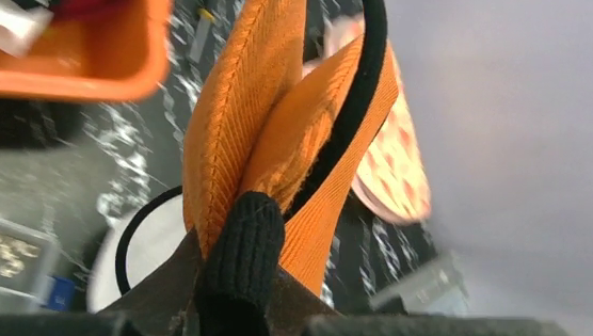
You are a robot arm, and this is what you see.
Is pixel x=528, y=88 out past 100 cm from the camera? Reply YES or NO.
NO
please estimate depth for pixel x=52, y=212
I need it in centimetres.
Close to 38.3 cm.
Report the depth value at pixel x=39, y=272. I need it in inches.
Estimated at 14.1 in.
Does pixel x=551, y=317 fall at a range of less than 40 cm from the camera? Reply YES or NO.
NO
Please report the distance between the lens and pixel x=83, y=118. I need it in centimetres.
Close to 42.1 cm.
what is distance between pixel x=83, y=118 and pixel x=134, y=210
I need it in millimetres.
Best guess: 102 mm.
